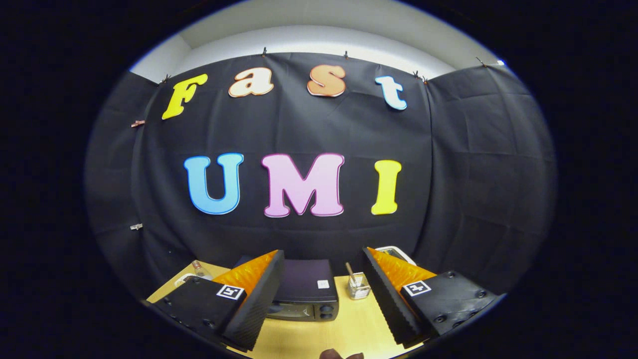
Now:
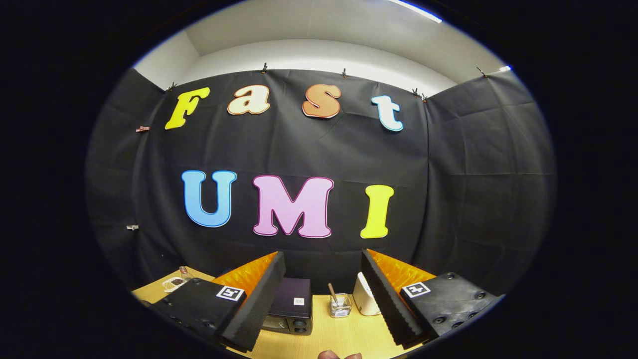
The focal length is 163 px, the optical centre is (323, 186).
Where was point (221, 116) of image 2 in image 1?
[222, 100]
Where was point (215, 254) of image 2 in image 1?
[226, 242]
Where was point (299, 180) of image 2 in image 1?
[309, 157]
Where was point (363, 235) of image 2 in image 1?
[373, 211]
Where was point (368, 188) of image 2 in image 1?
[377, 164]
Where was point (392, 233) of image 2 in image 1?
[400, 208]
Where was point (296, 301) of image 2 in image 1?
[320, 284]
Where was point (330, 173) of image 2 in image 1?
[340, 149]
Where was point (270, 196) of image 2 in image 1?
[281, 176]
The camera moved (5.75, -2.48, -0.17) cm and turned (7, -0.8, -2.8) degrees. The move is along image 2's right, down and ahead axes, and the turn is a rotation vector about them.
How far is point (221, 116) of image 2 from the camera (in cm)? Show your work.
In image 1: (222, 100)
Lens distortion: too large to triangulate
Depth by eye: about 63.3 cm
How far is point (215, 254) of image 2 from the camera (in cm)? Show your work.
In image 1: (226, 242)
Lens distortion: too large to triangulate
Depth by eye: about 62.3 cm
